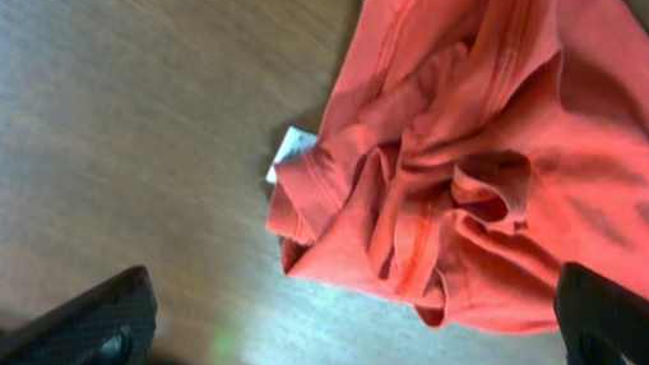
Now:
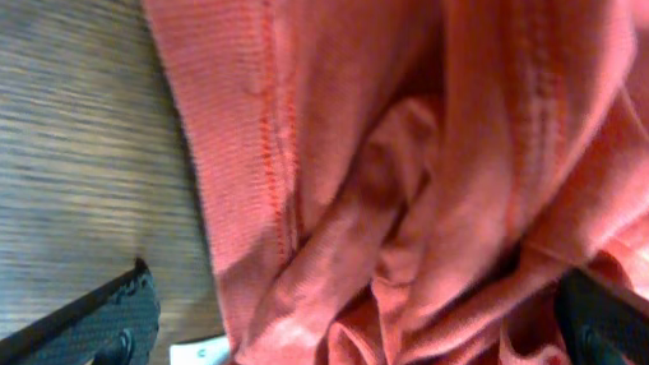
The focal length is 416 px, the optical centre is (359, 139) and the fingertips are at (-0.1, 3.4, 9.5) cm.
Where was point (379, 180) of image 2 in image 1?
[428, 79]
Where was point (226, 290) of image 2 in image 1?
[332, 105]
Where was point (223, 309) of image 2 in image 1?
[324, 117]
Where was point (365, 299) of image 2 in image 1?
[395, 144]
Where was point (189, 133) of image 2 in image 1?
[360, 18]
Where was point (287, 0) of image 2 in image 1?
out of view
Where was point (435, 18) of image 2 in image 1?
[484, 11]
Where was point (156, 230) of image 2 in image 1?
[317, 60]
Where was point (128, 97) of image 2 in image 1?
out of view
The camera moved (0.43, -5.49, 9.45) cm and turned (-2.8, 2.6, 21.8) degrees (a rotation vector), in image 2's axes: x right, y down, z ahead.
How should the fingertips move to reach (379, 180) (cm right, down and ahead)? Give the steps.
Same point in image 1: (428, 79)
Lens distortion: small
With the camera's turn undone = (428, 79) rotated by (2.8, -2.6, -21.8) degrees = (379, 41)
Disparity in y = 41 - 180 = -139 px
Pixels from centre = 41 - 139 = -98 px
Depth = (focal length * move down - pixels from centre * move ahead) / disparity = (416 * (-5.49) - (-98) * 9.45) / (-139) = (-2283.84 - (-926.1)) / (-139) = -1357.74 / (-139) = 9.8 cm
Right of the camera = (x - centre x) * depth / focal length = (379 - 359) * 9.8 / 416 = 0.5 cm
Down from the camera = (y - centre y) * depth / focal length = (180 - 139) * 9.8 / 416 = 1.0 cm
From the fingertips = (right, down, depth) - fingertips = (0.5, 1.0, 9.8) - (-0.1, 3.4, 9.5) = (0.6, -2.4, 0.3) cm
Would closing now pinch that exact spot? no
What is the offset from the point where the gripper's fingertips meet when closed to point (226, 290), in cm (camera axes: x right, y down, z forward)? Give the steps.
Same point in image 1: (332, 105)
Lens distortion: small
With the camera's turn undone = (332, 105) rotated by (2.8, -2.6, -21.8) degrees = (299, 101)
Disparity in y = 101 - 290 = -189 px
Pixels from centre = 101 - 139 = -38 px
Depth = (focal length * move down - pixels from centre * move ahead) / disparity = (416 * (-5.49) - (-38) * 9.45) / (-189) = (-2283.84 - (-359.1)) / (-189) = -1924.74 / (-189) = 10.2 cm
Right of the camera = (x - centre x) * depth / focal length = (226 - 359) * 10.2 / 416 = -3.3 cm
Down from the camera = (y - centre y) * depth / focal length = (290 - 139) * 10.2 / 416 = 3.7 cm
From the fingertips = (right, down, depth) - fingertips = (-3.3, 3.7, 10.2) - (-0.1, 3.4, 9.5) = (-3.2, 0.3, 0.7) cm
Would closing now pinch that exact spot? maybe
